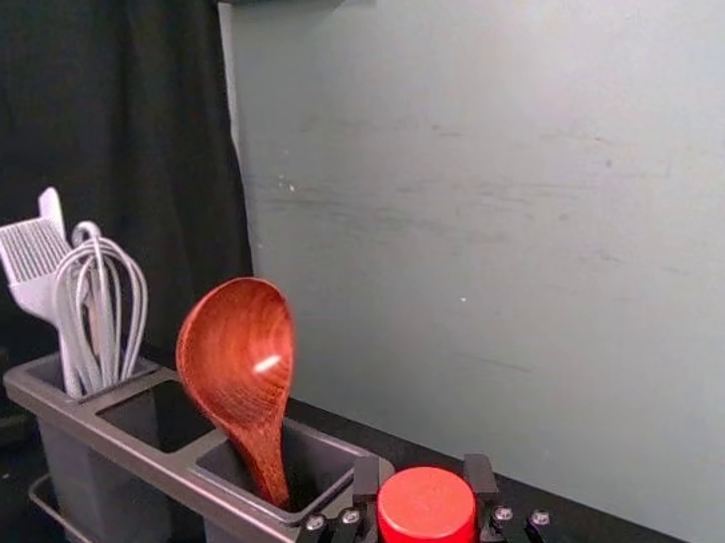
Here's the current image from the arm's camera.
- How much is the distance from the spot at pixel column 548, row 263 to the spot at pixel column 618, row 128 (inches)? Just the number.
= 7.3
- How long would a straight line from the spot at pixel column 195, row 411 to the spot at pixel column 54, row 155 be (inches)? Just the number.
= 26.9
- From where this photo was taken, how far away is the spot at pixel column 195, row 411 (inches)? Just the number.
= 10.8
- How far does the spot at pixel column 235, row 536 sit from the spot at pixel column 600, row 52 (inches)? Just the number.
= 24.0
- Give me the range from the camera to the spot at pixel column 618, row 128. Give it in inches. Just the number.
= 23.5
